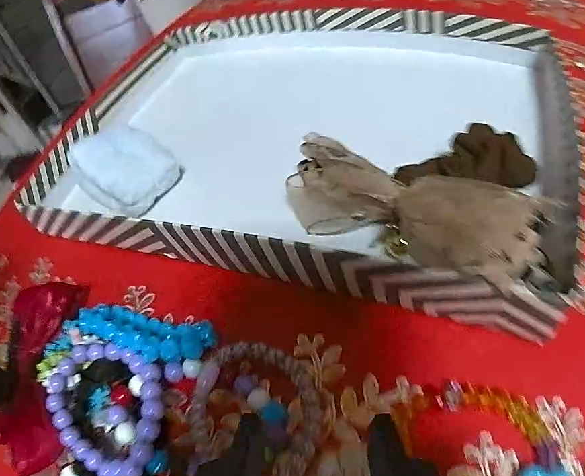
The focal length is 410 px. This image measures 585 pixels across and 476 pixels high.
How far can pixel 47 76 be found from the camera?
1.881 metres

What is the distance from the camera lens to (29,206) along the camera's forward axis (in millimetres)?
238

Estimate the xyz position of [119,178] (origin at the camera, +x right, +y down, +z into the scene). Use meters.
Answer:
(-0.101, -0.039, 0.230)

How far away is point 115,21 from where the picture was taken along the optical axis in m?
0.831

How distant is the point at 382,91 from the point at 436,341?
0.176 meters

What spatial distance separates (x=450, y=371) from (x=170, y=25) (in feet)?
1.774

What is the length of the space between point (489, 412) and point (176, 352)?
0.126 meters

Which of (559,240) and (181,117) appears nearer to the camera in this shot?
(559,240)

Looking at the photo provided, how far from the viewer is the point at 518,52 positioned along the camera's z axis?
0.249 m

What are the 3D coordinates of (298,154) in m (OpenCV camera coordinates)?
(0.003, -0.049, 0.239)

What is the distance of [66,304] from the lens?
0.200 m

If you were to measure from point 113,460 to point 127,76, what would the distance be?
0.993ft

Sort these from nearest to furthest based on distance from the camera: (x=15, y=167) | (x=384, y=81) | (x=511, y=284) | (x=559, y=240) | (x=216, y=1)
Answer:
(x=511, y=284) < (x=559, y=240) < (x=384, y=81) < (x=216, y=1) < (x=15, y=167)

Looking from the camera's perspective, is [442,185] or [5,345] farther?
[5,345]

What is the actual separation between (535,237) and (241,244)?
11.2cm

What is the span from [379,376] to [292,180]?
106 mm

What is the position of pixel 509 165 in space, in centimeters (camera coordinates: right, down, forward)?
(9.6, -3.6, 16.7)

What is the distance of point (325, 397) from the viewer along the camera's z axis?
0.151 m

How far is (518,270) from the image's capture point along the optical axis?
0.118m

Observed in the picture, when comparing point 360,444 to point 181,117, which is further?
point 181,117

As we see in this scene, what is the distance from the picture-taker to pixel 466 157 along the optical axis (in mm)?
182

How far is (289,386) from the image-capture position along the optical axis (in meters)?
0.158

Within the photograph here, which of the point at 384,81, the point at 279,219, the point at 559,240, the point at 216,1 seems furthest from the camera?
the point at 216,1
